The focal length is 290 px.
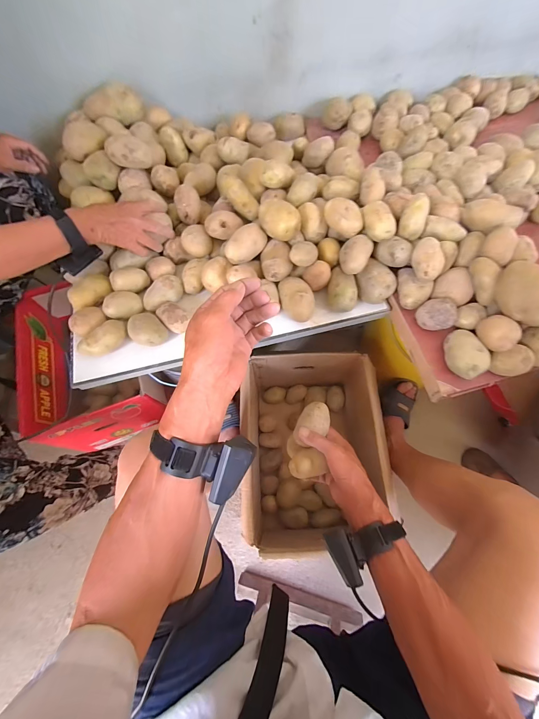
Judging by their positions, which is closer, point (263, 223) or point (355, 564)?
point (355, 564)

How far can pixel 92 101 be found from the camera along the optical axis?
0.603 metres

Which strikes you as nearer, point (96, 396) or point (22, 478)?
point (22, 478)

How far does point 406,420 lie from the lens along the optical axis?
81.1 cm

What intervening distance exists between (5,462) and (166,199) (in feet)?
1.911

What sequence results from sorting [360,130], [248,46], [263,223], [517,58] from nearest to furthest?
[263,223] < [248,46] < [360,130] < [517,58]

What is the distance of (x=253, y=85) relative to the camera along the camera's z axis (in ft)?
2.225

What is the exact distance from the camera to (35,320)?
797mm

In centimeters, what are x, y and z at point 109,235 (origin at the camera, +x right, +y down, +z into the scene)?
(-27.0, -20.9, 51.4)

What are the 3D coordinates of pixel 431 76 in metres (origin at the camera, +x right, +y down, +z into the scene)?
(0.445, -0.770, 0.816)

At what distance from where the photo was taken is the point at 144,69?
64.6 centimetres

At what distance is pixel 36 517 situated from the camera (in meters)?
0.479

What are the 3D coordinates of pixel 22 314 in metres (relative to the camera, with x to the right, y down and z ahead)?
(-0.623, -0.110, 0.763)

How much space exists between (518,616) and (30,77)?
1.250 metres

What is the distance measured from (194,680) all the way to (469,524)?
396 millimetres

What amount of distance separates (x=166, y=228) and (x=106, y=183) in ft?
0.540

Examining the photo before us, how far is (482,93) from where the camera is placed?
75.8 centimetres

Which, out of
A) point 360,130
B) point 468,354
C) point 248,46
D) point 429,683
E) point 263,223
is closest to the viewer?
point 429,683

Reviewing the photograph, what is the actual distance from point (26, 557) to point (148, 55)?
46.86 inches

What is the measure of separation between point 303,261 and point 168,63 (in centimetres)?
52.6

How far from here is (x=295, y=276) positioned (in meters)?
0.564

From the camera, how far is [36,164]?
0.653 metres
